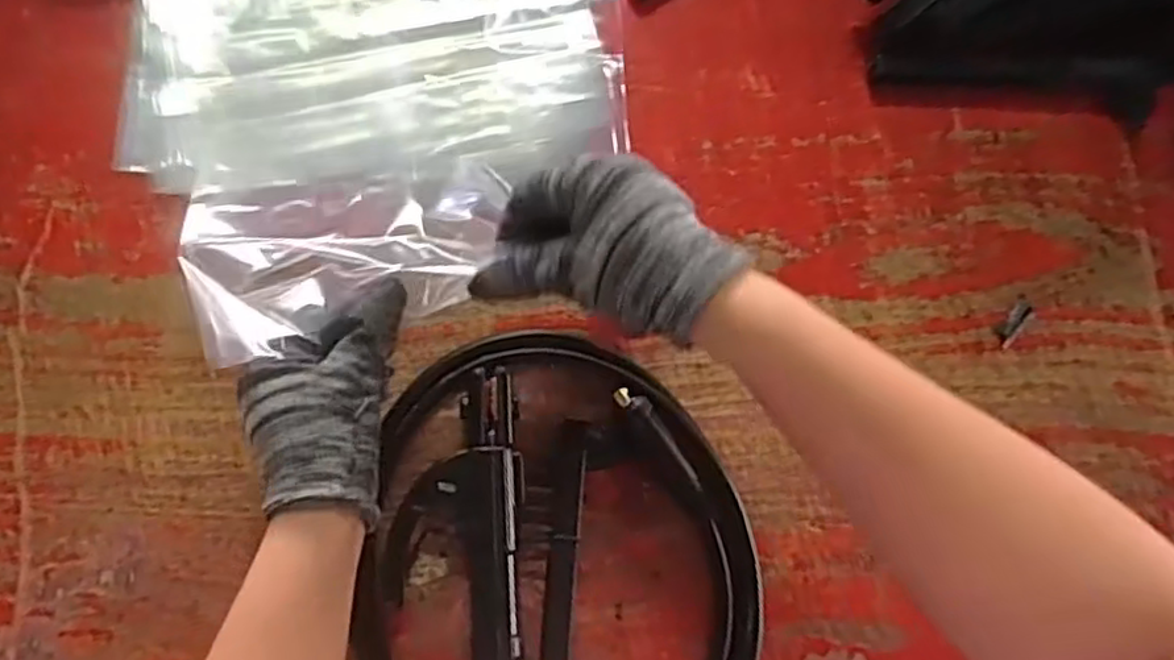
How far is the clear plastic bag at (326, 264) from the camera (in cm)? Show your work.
Opposite edges: (179, 272), (495, 239)
Actual span ≈ 16.3 cm
Span in the image = √((495 − 179)² + (272 − 239)²) = 318 px
Focal length ≈ 840 px
Depth = focal length × actual span ÷ span in the image = 840 × 16.3 ÷ 318 = 43.1 cm
